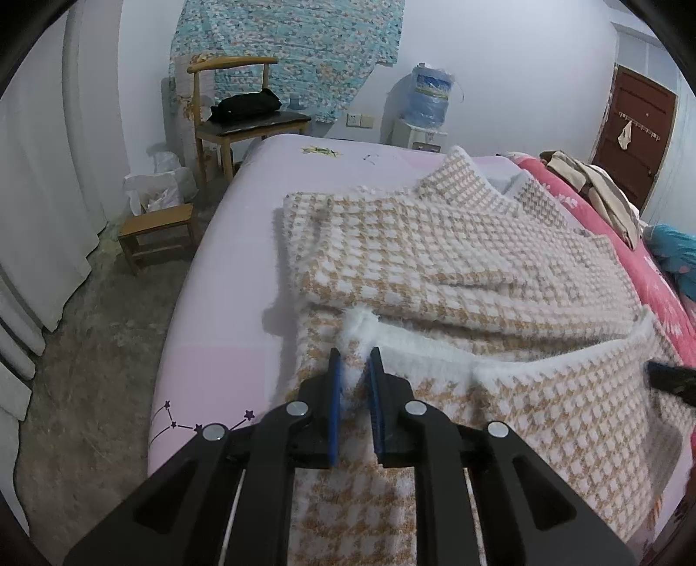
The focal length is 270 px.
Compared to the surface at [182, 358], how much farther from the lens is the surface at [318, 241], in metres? The surface at [318, 241] is farther by 0.037 metres.
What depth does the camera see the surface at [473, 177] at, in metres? Estimated at 0.292 metres.
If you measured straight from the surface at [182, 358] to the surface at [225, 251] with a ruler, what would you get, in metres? Approximately 0.099 metres.
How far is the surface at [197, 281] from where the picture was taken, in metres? Roughly 0.182 metres from the viewpoint.
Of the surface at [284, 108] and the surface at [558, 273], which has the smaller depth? I'd say the surface at [558, 273].
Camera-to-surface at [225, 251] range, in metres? Roughly 0.203 metres.
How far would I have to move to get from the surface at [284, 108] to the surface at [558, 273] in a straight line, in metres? It comes to 1.554 metres.
